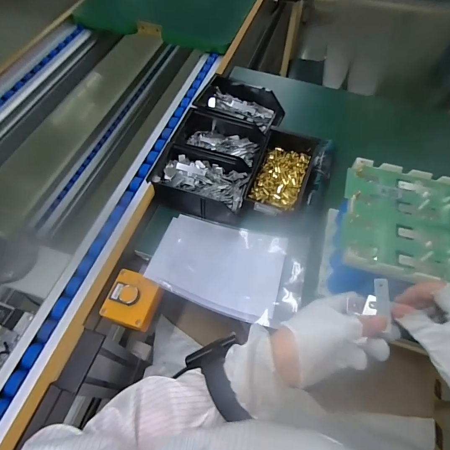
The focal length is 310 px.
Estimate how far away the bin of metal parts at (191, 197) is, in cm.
59.3
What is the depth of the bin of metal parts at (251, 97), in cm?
69.3
